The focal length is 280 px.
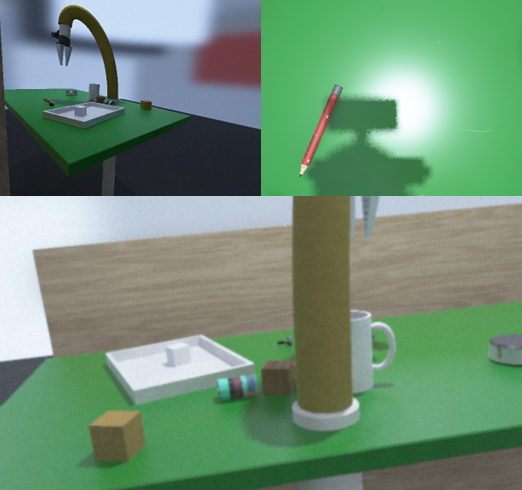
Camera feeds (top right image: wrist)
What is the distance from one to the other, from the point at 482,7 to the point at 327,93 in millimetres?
231

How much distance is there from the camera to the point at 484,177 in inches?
14.71

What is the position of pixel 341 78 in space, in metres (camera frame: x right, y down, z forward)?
(-0.066, -0.025, 0.377)

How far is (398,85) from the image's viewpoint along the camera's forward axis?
0.378 m

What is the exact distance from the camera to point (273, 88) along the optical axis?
1.233 feet

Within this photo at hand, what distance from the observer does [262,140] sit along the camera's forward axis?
0.373 metres

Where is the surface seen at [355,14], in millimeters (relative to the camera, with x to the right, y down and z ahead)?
(-48, -110, 381)

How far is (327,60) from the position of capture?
0.378 metres

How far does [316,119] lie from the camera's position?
0.375m

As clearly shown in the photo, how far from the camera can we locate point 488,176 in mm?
374

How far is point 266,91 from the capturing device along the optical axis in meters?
0.376

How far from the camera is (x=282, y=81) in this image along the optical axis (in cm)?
37.6

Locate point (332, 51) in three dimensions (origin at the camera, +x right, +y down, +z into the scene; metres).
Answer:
(-0.079, -0.062, 0.379)
